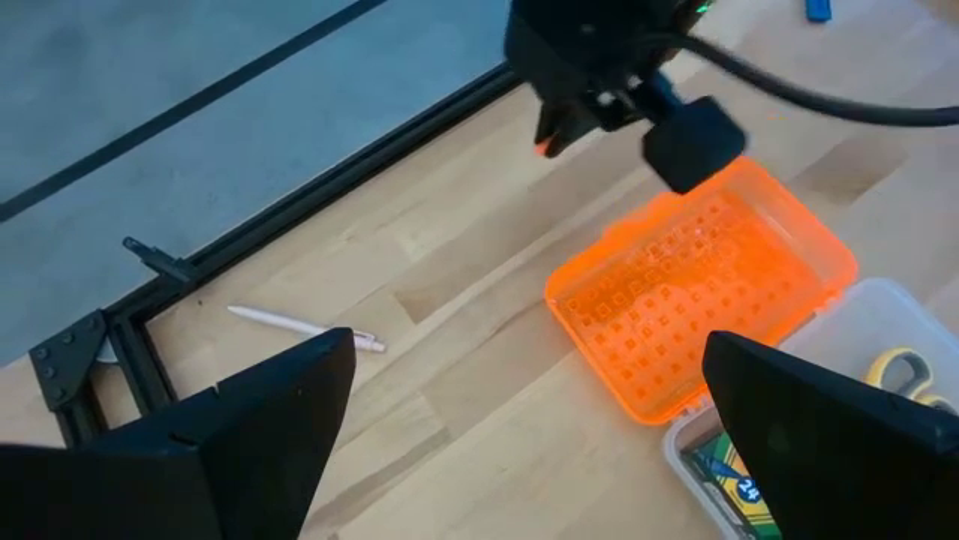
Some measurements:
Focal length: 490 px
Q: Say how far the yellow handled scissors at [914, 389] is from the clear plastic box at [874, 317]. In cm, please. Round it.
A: ~6cm.
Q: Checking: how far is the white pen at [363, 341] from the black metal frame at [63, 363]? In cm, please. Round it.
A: ~24cm.
